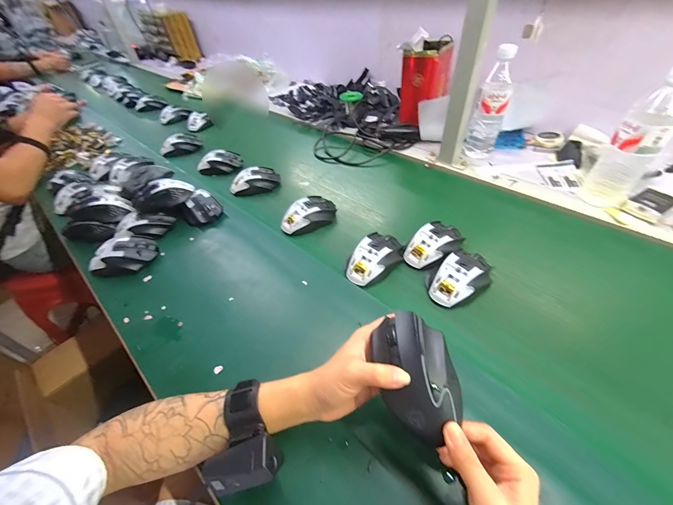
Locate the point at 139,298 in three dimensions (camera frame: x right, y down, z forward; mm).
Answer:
(-331, 77, 490)

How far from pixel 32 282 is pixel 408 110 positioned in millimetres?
1303

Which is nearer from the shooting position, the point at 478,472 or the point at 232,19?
the point at 478,472

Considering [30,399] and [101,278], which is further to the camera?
[30,399]

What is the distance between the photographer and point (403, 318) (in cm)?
28.6

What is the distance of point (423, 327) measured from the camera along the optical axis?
0.276 m

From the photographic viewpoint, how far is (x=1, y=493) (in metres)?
0.215

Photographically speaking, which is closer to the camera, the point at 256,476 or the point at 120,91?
the point at 256,476

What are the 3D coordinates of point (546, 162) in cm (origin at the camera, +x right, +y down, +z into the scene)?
(48.0, -20.5, 66.6)

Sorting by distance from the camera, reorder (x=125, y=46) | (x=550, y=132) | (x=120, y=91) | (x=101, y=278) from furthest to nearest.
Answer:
(x=125, y=46) → (x=120, y=91) → (x=550, y=132) → (x=101, y=278)

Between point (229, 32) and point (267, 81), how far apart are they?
16.23 inches

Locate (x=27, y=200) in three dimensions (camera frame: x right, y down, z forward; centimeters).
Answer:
(-83.9, -14.1, 79.0)

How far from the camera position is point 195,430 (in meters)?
0.291

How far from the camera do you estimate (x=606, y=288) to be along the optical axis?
2.358 ft

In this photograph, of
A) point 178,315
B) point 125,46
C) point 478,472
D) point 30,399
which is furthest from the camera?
point 125,46

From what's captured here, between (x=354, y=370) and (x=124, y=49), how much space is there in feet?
7.130

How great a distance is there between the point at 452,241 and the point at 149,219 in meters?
0.581

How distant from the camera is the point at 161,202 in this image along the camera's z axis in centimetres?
58.9

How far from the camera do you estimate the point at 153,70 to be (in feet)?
5.445

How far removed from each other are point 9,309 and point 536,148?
223.6cm

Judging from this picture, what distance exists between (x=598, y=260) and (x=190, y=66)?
1.881 meters

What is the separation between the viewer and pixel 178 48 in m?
1.476

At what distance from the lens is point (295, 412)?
0.285m
